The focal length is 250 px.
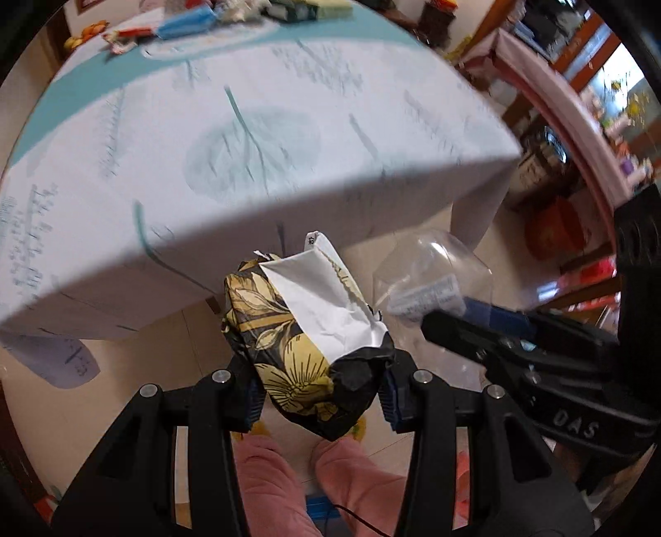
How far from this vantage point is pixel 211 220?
0.138 m

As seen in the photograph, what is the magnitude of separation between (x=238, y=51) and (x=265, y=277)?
0.267 metres

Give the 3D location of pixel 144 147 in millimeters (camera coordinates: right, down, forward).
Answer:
(-136, -86, 144)

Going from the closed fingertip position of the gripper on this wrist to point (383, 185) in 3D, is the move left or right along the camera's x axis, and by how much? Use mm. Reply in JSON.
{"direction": "right", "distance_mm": 42}

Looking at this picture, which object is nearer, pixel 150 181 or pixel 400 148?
pixel 150 181

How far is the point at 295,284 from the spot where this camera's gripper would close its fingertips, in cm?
5.1

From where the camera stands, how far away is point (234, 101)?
0.169 m

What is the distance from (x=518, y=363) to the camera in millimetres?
71

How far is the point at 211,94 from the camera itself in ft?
0.552

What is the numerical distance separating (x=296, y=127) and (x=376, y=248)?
29.09 inches

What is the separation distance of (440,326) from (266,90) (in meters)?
0.217

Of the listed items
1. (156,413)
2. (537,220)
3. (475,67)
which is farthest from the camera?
(537,220)

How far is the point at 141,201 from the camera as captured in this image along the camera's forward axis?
0.436 feet

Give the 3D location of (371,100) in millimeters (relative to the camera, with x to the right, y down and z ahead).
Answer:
(43, -145, 194)

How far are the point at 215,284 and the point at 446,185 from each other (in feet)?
0.712

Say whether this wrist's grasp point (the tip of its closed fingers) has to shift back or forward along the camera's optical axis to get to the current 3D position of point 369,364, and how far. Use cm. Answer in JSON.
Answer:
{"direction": "back", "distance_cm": 4.8}

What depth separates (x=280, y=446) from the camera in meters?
0.627

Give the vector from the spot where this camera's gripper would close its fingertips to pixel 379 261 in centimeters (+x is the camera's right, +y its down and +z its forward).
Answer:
(19.1, -3.6, 73.3)

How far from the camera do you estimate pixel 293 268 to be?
0.090 m

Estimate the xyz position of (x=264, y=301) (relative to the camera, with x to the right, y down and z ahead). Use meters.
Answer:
(-0.020, 0.013, 0.082)

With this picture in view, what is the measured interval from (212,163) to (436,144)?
7.11 inches

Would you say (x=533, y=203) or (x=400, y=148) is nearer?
(x=400, y=148)

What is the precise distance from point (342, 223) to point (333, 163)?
0.049 m

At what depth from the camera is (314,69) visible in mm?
198

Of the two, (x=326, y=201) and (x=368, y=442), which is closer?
(x=326, y=201)

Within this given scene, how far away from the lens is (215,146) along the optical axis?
0.153m

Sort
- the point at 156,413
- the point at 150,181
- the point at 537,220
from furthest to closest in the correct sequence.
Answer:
the point at 537,220, the point at 150,181, the point at 156,413
